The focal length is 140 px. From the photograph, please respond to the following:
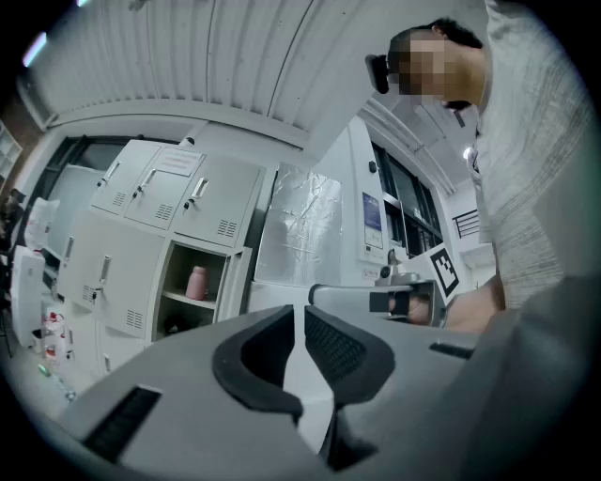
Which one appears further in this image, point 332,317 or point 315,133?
point 315,133

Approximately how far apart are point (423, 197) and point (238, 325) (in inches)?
203.12

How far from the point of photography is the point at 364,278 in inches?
50.23

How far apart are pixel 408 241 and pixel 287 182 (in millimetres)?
2748

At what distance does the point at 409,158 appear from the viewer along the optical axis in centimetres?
310.6

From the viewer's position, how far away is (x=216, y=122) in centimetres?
113.0

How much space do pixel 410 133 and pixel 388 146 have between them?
0.75 m

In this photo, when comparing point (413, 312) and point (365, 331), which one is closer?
point (365, 331)

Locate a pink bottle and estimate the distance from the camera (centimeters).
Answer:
[197, 281], 49.6 centimeters

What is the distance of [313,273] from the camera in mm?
660

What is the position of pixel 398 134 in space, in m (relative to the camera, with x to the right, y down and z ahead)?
(2.601, -2.760, 2.796)

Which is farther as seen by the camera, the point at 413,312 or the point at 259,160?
the point at 259,160

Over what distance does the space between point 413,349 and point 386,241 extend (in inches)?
71.01

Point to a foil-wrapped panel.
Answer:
[301,225]

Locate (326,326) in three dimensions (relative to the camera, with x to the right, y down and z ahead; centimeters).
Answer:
(1.7, 5.6, 8.1)

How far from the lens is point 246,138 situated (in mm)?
1216

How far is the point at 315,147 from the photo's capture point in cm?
132.7

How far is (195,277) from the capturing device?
1.634 feet

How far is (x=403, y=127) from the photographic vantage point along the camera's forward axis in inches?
100.48
